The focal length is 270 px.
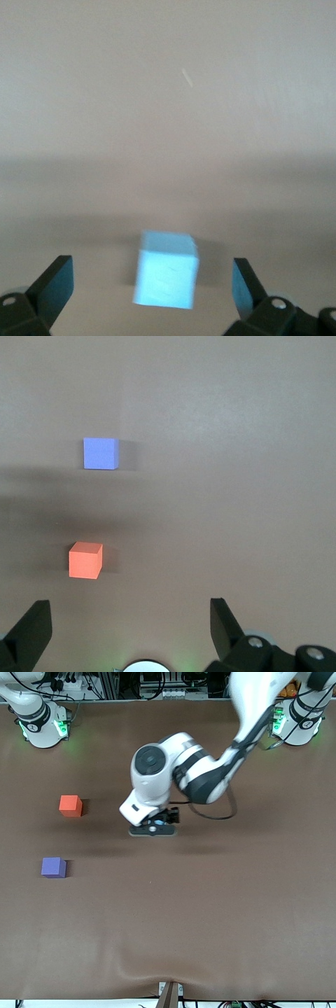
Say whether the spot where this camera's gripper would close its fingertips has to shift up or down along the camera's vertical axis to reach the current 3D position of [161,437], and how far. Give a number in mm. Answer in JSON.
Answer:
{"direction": "up", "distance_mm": 200}

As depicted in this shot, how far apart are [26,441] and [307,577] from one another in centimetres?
71.0

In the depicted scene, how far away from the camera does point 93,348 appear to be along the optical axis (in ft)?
1.731

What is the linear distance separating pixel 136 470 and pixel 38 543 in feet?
0.960

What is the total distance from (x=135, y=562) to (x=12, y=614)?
356mm

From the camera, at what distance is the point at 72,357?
53.0 centimetres

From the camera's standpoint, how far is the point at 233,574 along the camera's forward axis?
2.125 feet

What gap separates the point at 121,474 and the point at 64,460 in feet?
0.420

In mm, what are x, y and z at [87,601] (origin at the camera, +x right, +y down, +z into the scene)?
(-200, 243, 660)

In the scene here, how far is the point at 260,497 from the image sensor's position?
60.6 cm

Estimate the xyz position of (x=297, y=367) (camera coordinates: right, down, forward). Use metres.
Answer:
(0.252, -0.268, 0.546)

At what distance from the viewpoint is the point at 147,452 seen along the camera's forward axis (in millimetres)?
579

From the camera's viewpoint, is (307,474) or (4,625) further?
(4,625)

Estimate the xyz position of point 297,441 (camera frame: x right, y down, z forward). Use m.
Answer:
(0.268, -0.130, 0.580)

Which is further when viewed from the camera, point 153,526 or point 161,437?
point 153,526

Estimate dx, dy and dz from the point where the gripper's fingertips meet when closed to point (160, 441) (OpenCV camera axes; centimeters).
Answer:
(0.6, -19.3, 41.1)

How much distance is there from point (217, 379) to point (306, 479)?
0.282 m

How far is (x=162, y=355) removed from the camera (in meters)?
0.535

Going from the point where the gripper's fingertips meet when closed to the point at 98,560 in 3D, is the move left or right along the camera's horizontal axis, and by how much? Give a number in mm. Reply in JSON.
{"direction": "left", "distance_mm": 132}

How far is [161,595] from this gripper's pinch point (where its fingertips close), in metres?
0.523

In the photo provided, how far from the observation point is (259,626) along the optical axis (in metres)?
0.682

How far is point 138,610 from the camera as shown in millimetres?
667

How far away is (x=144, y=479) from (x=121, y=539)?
0.500 ft

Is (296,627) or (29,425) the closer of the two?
(29,425)

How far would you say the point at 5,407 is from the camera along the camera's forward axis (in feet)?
1.803
